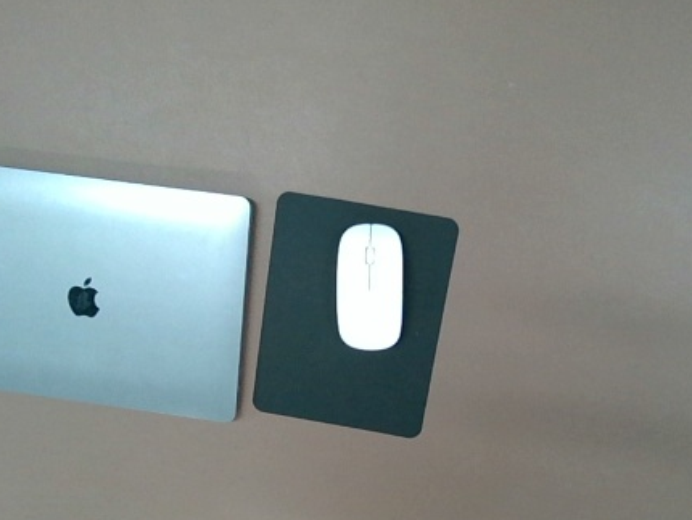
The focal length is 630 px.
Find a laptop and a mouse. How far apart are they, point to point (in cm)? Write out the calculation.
Laptop: pixel (79, 288), depth ≈ 57.5 cm
Mouse: pixel (369, 272), depth ≈ 54.5 cm
Offset across the image ≈ 26.9 cm
Depth offset = 57.5 − 54.5 = 3.0 cm
Straight-line distance = √(offset across the image² + depth offset²) = √(26.9² + 3.0²) = 27.1 cm
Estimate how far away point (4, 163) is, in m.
0.561
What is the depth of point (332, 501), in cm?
61.9
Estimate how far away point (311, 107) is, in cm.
53.9
